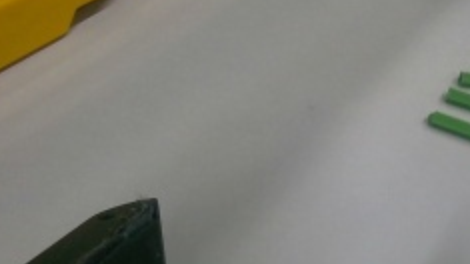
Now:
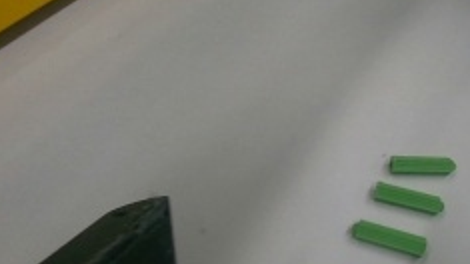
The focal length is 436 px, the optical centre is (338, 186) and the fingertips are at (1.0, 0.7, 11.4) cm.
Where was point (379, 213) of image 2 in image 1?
[450, 110]
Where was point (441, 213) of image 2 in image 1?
out of view
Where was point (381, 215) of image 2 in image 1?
[451, 111]
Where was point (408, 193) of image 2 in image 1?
out of view
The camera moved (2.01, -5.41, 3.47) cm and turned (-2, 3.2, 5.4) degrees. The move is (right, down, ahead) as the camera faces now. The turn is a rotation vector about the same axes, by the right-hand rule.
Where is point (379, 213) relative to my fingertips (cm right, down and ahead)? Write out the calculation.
Match in image 1: (450, 110)
Lens distortion: small
Corrected for the turn = (450, 110) rotated by (2, -3.2, -5.4) degrees = (417, 86)
Disparity in y = 86 - 213 = -127 px
Pixels from centre = 86 - 186 = -100 px
Depth = (focal length * move down - pixels from centre * move ahead) / disparity = (436 * (-5.41) - (-100) * 3.47) / (-127) = (-2358.76 - (-347)) / (-127) = -2011.76 / (-127) = 15.8 cm
Right of the camera = (x - centre x) * depth / focal length = (379 - 338) * 15.8 / 436 = 1.5 cm
Down from the camera = (y - centre y) * depth / focal length = (213 - 186) * 15.8 / 436 = 1.0 cm
Offset = (right, down, depth) - fingertips = (1.5, 1.0, 15.8) - (1.0, 0.7, 11.4) = (0.5, 0.3, 4.4) cm
If I closed now, would that point be between the fingertips? no
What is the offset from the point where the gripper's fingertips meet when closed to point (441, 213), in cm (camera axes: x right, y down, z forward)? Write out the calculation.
Match in image 1: out of view, so can't triangulate
Estimated depth ~ 16.3 cm
Right of the camera = (x - centre x) * depth / focal length = (441 - 338) * 16.3 / 436 = 3.9 cm
Down from the camera = (y - centre y) * depth / focal length = (213 - 186) * 16.3 / 436 = 1.0 cm
Offset = (right, down, depth) - fingertips = (3.9, 1.0, 16.3) - (1.0, 0.7, 11.4) = (2.9, 0.3, 4.9) cm
If I closed now, would that point be between the fingertips? no
